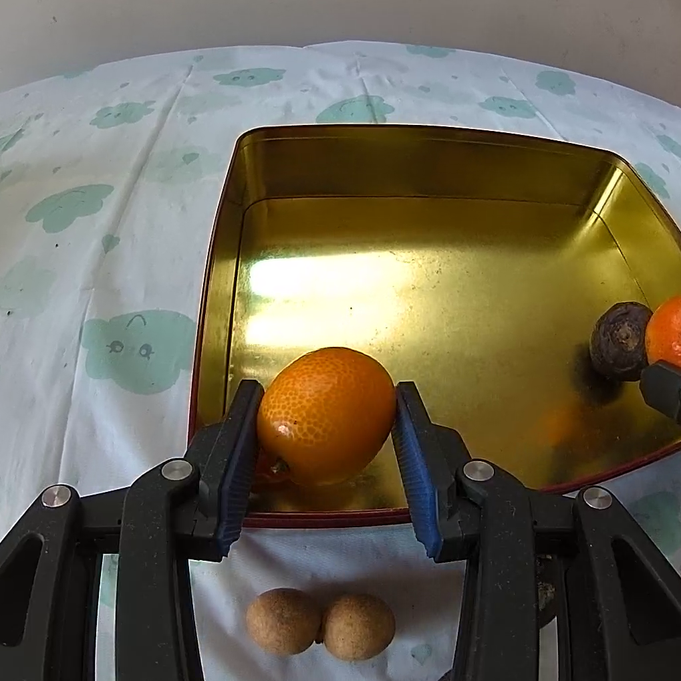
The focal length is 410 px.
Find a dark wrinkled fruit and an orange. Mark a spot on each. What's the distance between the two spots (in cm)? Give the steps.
Dark wrinkled fruit: pixel (618, 338), depth ≈ 15.5 cm
Orange: pixel (325, 416), depth ≈ 9.7 cm
Offset across the image ≈ 13.6 cm
Depth offset = 15.5 − 9.7 = 5.8 cm
Straight-line distance = √(offset across the image² + depth offset²) = √(13.6² + 5.8²) = 14.8 cm
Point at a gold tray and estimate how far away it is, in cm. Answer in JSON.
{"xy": [462, 256], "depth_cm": 21.2}
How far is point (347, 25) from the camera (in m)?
0.487
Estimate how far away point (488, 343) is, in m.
0.180
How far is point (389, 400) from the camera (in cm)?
10.7
